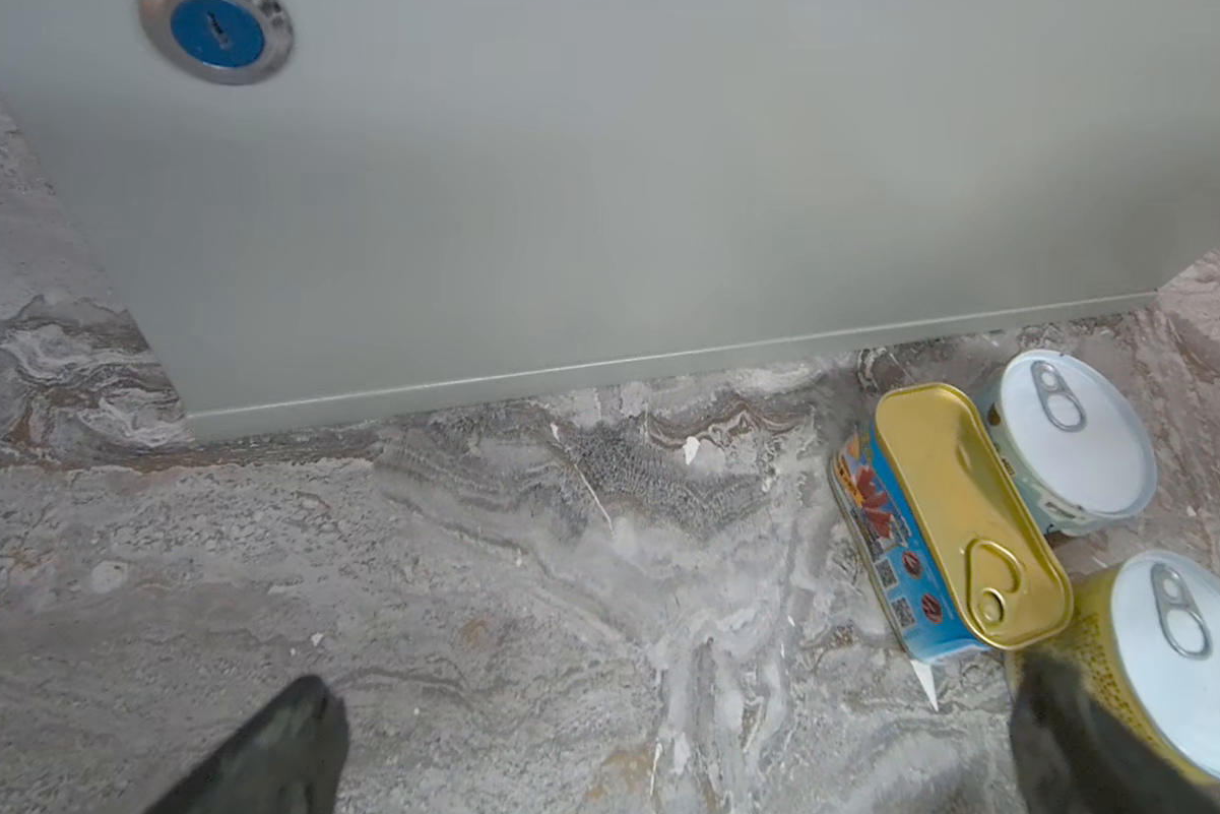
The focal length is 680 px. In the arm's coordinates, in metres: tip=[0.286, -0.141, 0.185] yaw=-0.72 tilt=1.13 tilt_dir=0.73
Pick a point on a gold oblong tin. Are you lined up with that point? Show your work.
Gold oblong tin: at (999, 567)
Going straight down, the gripper lands at: (533, 803)
Error right in the image ≈ 0.169 m
Error up in the image ≈ 0.071 m
Image right, in the arm's axes = (cos(yaw), sin(yaw)) = (cos(-0.72), sin(-0.72)) = (0.752, -0.659)
Image up, in the arm's axes = (-sin(yaw), cos(yaw)) = (0.659, 0.752)
Move = error right × image right + error up × image up = 0.169 × (0.752, -0.659) + 0.071 × (0.659, 0.752) = (0.174, -0.058) m
Target = tip + move = (0.286, -0.141) + (0.174, -0.058) = (0.460, -0.199) m
Length of the move = √(0.174² + (-0.058)²) = 0.183 m
Lined up (within 0.02 m)? 0.183 ≥ 0.02, so no
